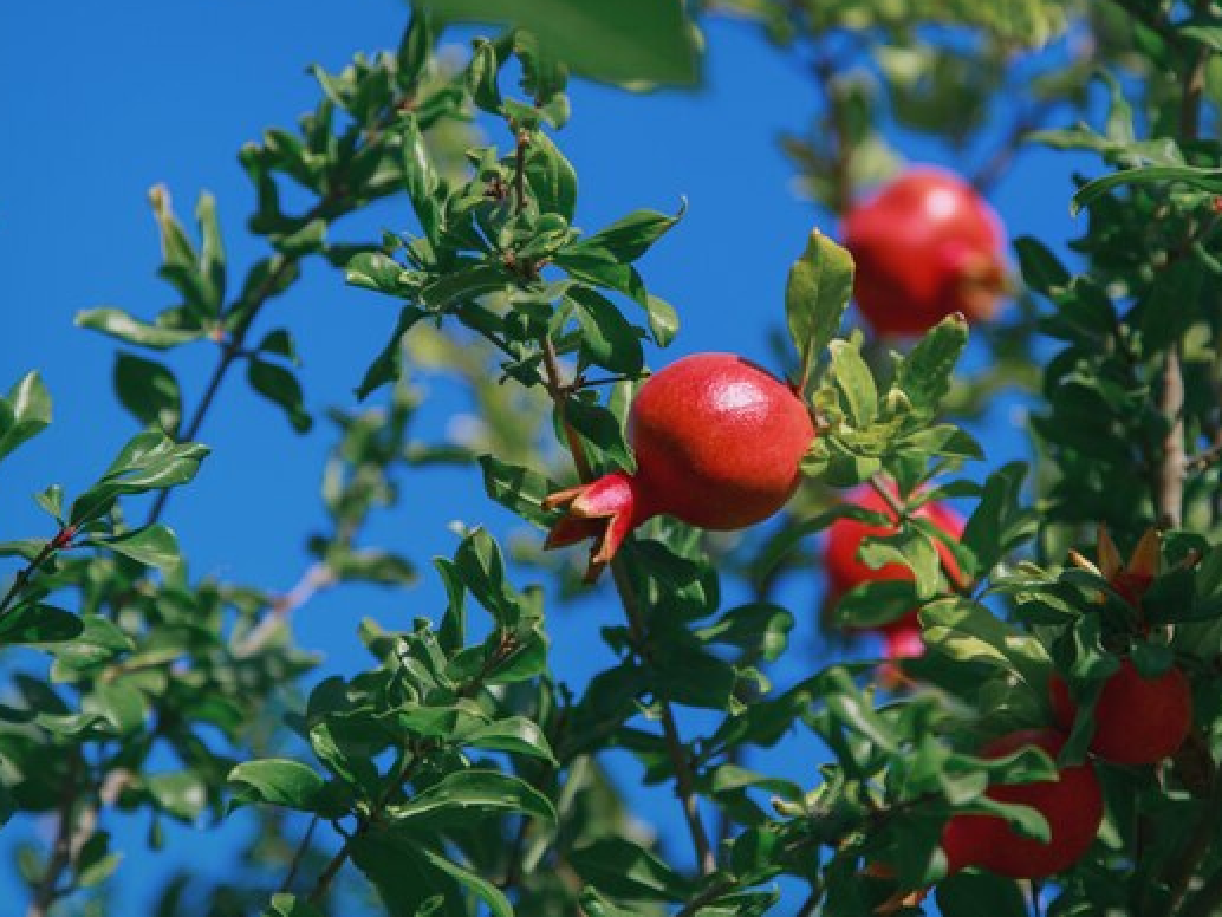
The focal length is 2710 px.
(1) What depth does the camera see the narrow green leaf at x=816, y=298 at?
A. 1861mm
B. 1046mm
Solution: B.
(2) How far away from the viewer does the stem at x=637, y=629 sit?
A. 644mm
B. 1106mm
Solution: B.
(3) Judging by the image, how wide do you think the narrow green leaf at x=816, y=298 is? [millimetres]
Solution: 23mm
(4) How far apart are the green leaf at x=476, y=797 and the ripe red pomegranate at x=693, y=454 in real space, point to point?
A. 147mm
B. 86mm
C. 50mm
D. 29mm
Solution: A.
